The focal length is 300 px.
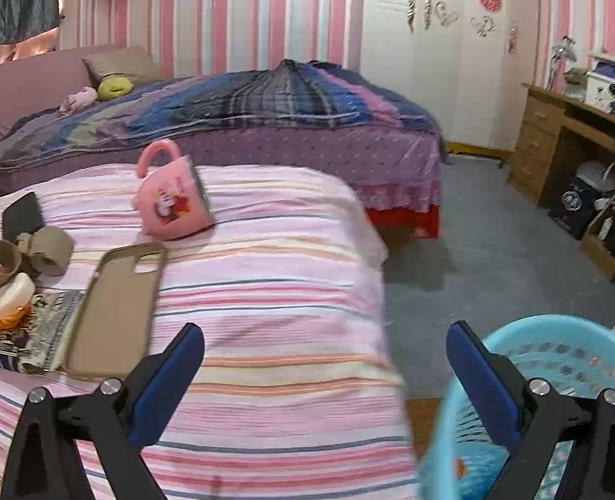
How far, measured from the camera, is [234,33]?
213.7 centimetres

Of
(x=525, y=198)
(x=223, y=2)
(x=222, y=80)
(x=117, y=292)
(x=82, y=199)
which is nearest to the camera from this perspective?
(x=117, y=292)

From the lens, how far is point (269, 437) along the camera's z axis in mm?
144

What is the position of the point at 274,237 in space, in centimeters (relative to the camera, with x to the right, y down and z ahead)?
(-3.1, -1.2, 28.8)

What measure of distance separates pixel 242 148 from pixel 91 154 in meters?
0.53

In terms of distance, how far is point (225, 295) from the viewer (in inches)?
8.94

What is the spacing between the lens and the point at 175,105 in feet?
2.86

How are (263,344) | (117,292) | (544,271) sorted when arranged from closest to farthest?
(263,344), (117,292), (544,271)

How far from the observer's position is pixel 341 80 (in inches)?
54.85

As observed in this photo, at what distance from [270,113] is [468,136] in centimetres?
203.8

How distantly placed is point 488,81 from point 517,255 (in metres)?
1.64

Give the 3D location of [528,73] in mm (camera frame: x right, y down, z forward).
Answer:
(1879, -1494, 1726)

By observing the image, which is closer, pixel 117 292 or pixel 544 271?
pixel 117 292

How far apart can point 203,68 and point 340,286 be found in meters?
2.86

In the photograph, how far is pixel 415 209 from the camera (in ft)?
2.93

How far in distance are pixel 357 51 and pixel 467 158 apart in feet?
4.20

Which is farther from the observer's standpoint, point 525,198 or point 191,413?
point 525,198

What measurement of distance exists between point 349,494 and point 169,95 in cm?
136.2

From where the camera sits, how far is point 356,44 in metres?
2.22

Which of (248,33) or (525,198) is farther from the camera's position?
(248,33)

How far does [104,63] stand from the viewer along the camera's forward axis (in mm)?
1724

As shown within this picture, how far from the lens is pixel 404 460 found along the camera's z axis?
0.442 feet

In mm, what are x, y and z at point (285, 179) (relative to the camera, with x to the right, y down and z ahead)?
(-29, -91, 387)
